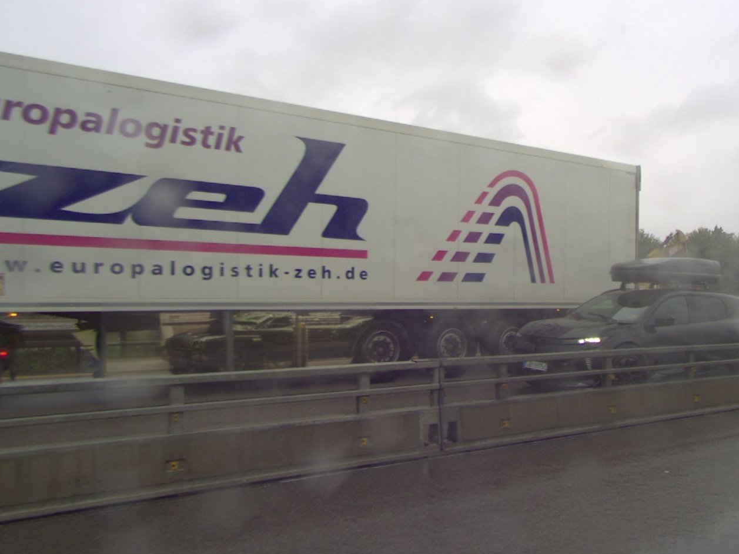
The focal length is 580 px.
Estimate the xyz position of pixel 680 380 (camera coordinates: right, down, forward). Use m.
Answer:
(3.86, 1.23, 6.77)

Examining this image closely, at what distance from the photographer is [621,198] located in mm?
11372

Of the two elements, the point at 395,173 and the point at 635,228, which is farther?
the point at 635,228

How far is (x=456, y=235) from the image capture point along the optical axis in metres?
9.76

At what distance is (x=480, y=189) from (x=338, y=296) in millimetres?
3110

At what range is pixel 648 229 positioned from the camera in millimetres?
11695

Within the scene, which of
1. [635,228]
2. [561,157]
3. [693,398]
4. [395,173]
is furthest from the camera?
[635,228]

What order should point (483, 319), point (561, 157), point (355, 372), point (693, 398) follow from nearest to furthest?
1. point (355, 372)
2. point (693, 398)
3. point (483, 319)
4. point (561, 157)

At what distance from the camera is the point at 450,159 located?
9.64m

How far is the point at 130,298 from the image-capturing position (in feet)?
25.3

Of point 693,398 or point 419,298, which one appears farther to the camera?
point 419,298

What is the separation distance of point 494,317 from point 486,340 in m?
0.40

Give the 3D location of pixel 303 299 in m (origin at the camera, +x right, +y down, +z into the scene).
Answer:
(-0.95, 0.32, 8.63)

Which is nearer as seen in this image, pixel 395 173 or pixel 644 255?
pixel 395 173

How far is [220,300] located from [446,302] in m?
3.62

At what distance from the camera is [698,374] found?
699cm

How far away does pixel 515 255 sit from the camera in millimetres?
10067

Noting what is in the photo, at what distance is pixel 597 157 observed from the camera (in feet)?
36.4

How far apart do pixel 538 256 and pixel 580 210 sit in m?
1.57

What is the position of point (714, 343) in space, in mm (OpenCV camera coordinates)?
(4452, 830, 7012)

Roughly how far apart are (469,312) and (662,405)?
12.8 feet

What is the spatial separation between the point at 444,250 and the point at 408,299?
1.09 meters

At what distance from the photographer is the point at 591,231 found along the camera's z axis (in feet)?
36.2
